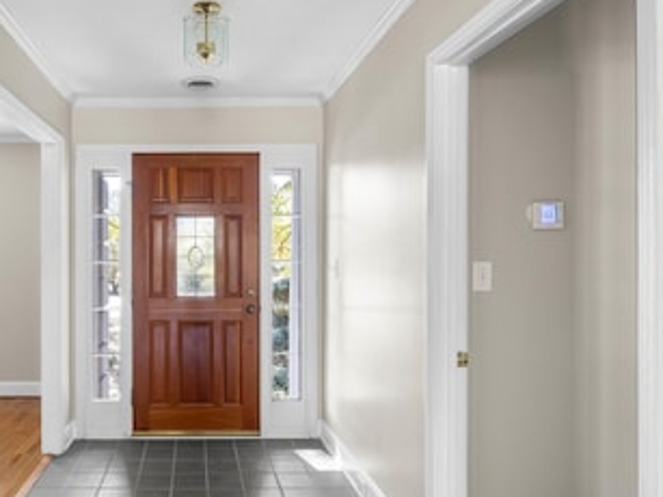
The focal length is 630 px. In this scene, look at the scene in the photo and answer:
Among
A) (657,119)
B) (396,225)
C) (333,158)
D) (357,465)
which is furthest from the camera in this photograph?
(333,158)

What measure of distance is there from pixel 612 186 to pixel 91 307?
10.5 ft

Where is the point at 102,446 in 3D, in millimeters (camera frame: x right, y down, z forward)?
(-1572, 1366, 4091)

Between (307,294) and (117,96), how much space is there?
1.94 meters

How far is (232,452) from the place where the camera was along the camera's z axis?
4.11 metres

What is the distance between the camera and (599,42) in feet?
9.34

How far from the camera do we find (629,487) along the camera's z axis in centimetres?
286

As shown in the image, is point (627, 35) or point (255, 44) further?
point (255, 44)

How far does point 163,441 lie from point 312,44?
2.78m

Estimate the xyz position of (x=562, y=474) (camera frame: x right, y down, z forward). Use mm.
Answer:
(898, 922, 2836)

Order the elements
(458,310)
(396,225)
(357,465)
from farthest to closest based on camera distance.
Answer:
(357,465) > (396,225) > (458,310)

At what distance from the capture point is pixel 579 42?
284cm

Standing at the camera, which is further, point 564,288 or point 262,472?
point 262,472

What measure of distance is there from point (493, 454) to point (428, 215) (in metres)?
1.03

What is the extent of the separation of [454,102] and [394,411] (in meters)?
1.39

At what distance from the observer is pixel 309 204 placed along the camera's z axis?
458 centimetres

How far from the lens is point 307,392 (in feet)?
15.1

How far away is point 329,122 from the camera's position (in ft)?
14.7

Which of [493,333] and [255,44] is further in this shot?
[255,44]

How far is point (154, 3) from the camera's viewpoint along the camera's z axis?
2690 mm

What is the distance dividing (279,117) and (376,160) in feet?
4.80

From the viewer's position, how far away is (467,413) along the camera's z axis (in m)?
2.59

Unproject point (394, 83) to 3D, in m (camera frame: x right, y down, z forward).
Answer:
(0.26, -0.77, 3.08)
